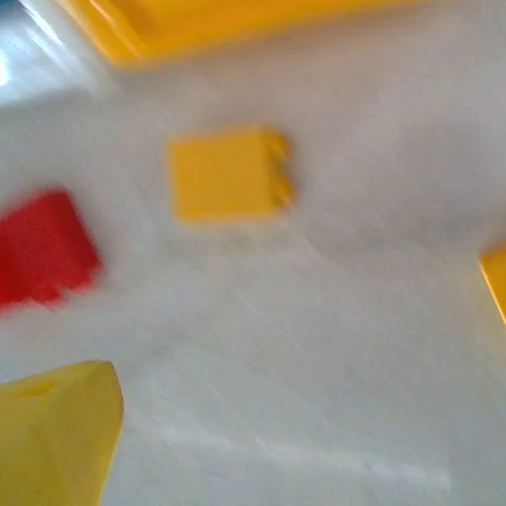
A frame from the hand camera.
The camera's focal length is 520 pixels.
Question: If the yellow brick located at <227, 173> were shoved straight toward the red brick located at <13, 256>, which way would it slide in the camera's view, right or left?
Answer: left

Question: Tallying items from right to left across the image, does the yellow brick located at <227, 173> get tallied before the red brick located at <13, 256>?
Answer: yes

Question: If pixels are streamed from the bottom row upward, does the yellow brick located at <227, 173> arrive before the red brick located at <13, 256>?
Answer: no

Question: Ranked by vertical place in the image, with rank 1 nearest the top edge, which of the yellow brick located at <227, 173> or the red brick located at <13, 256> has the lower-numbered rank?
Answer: the yellow brick

